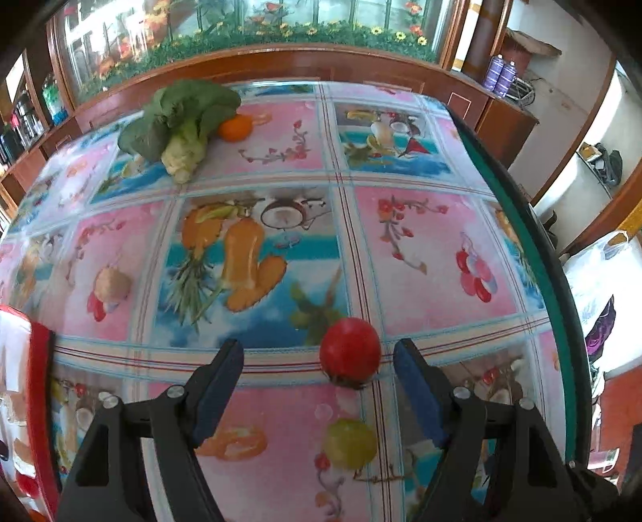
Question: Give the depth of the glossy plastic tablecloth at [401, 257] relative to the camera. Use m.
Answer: 0.164

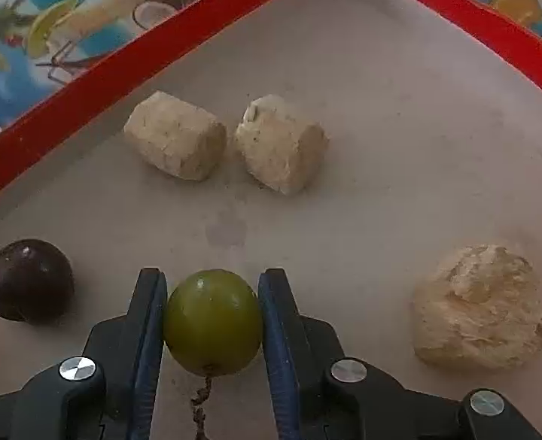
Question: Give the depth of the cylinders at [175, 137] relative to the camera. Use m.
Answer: 0.136

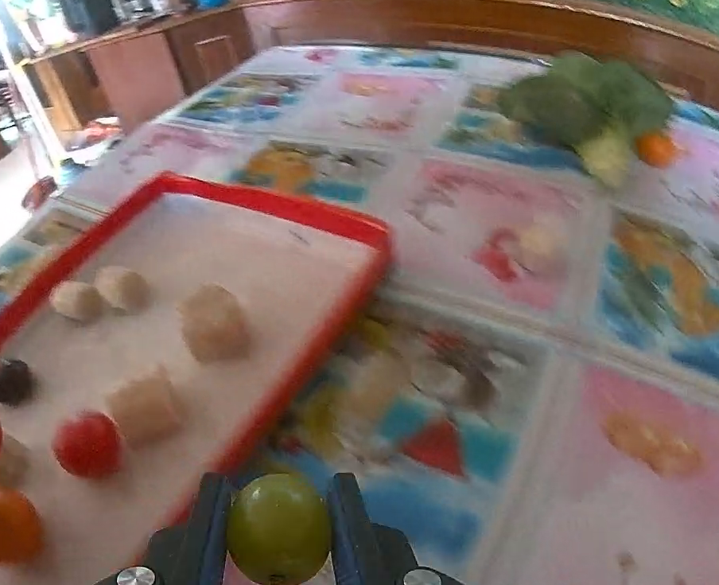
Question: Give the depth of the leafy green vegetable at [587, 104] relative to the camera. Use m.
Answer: 0.308

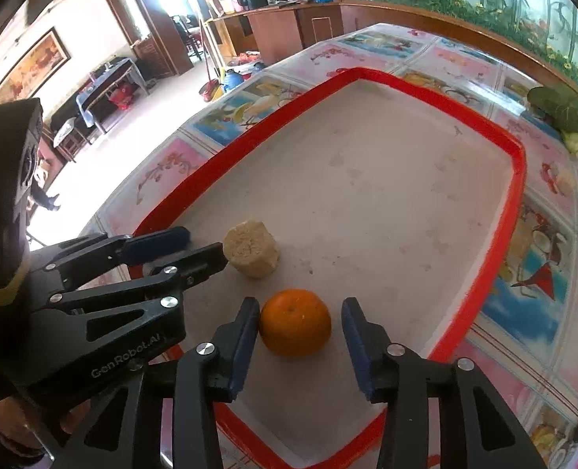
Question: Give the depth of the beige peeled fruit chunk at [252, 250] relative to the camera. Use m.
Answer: 0.124

